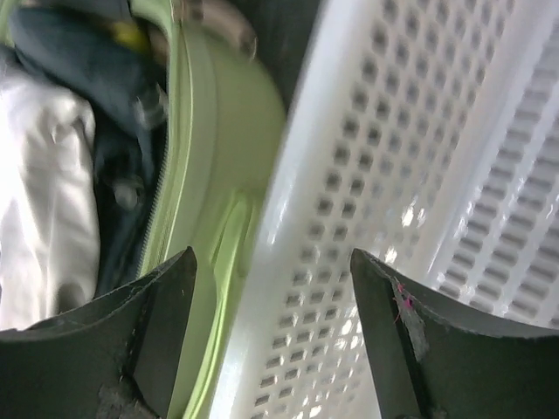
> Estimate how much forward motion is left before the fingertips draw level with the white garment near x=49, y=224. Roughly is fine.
0.03 m
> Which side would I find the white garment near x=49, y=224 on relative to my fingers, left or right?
left
